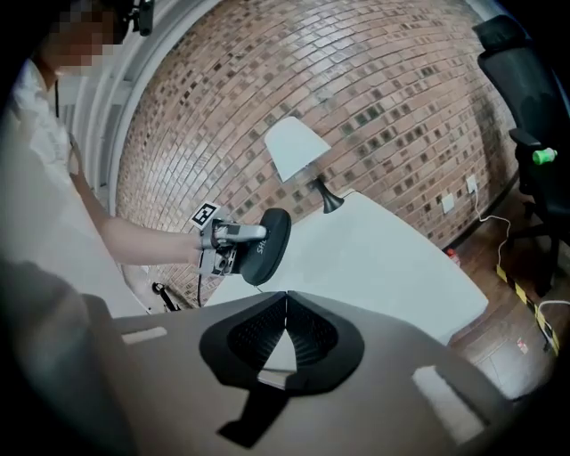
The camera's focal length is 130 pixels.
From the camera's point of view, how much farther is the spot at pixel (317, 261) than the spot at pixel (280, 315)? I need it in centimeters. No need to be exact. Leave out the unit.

21

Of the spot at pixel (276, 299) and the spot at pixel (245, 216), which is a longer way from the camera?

spot at pixel (245, 216)

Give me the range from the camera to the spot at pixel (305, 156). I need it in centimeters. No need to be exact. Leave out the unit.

38

